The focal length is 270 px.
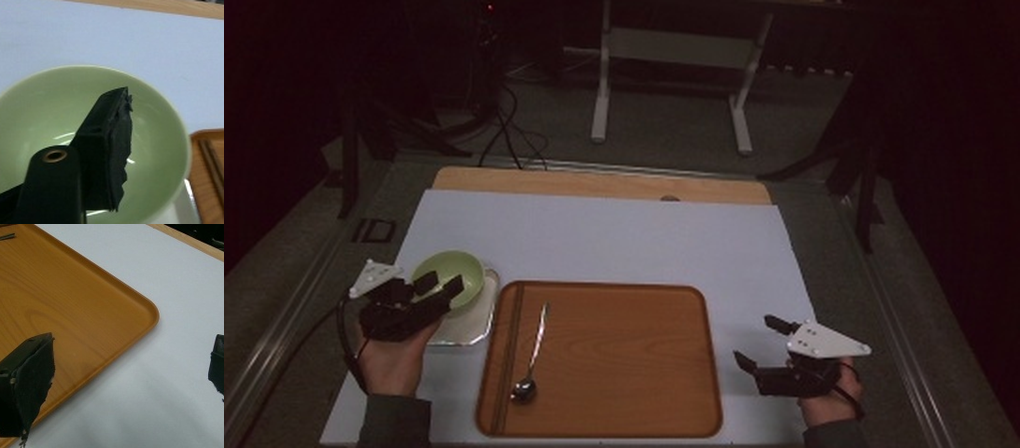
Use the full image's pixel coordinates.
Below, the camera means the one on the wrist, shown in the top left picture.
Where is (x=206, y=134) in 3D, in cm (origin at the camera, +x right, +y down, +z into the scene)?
(9.0, 2.2, 24.5)

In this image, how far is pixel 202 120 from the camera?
0.888ft

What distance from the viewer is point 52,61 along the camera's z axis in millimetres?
296

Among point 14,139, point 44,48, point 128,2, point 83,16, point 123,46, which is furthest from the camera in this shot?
point 128,2

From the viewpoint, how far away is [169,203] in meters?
0.139

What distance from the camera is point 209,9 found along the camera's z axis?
18.42 inches

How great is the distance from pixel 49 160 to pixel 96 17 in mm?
319

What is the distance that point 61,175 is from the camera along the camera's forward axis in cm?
6.7

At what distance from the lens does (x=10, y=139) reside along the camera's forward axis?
186 millimetres

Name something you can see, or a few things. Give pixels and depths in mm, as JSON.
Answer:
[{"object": "bowl", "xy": [26, 132], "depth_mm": 197}, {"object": "wooden tray", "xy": [223, 161], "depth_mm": 236}]

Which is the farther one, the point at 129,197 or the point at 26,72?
the point at 26,72

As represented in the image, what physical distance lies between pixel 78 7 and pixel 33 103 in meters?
0.220

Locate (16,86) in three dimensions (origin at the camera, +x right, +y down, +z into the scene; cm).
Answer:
(-5.8, -1.6, 18.0)

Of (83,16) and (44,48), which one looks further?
(83,16)

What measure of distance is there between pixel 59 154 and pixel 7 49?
251 millimetres

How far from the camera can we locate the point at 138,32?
1.160 feet

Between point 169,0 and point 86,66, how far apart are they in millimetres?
330

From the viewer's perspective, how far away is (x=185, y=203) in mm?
199
